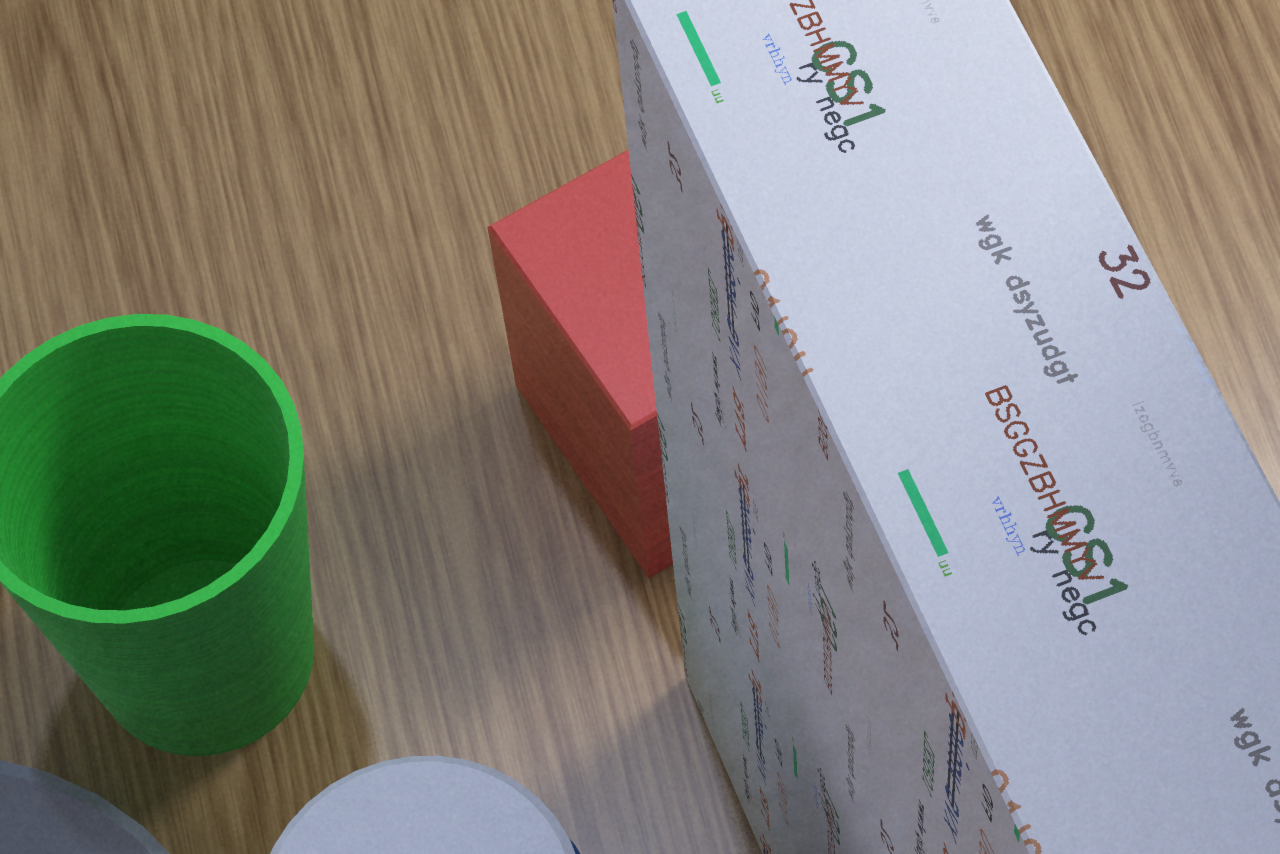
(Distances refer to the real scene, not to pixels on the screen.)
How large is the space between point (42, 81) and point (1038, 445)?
45.3 cm

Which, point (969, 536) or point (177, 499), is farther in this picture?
point (177, 499)

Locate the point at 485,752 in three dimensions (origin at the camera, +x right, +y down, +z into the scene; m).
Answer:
(-0.036, 0.076, 0.827)

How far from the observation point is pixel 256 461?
0.802 meters

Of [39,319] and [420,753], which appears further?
[39,319]

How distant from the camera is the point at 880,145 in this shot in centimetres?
56.1

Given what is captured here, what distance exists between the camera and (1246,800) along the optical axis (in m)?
0.506

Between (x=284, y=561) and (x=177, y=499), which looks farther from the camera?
(x=177, y=499)

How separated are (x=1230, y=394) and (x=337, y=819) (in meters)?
0.288

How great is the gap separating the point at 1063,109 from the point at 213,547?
33.8 cm

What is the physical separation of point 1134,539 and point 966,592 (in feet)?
0.087

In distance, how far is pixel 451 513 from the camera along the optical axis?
33.74 inches

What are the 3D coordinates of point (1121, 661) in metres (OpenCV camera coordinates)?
(0.070, 0.034, 0.518)

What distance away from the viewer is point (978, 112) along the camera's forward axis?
56.3 cm

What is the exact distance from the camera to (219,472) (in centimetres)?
81.7

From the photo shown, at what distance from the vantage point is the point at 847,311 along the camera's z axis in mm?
547

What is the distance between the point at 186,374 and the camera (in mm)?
786
